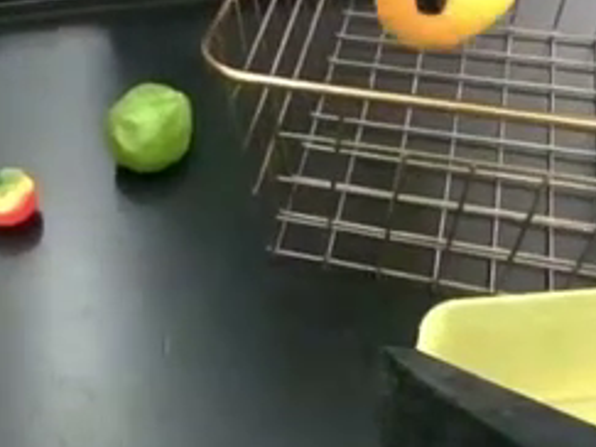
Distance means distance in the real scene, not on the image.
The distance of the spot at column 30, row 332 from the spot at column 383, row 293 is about 17.0 cm.
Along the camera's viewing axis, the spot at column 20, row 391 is 34.3 cm out.
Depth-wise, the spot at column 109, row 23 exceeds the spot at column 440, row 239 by 13.5 cm.
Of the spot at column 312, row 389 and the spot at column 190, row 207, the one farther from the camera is the spot at column 190, row 207.
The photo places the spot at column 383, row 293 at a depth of 40.0 cm.
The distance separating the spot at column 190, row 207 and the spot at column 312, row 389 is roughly 12.7 cm.
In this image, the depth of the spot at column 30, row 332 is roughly 36.6 cm.
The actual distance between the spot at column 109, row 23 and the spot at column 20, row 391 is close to 30.7 cm.
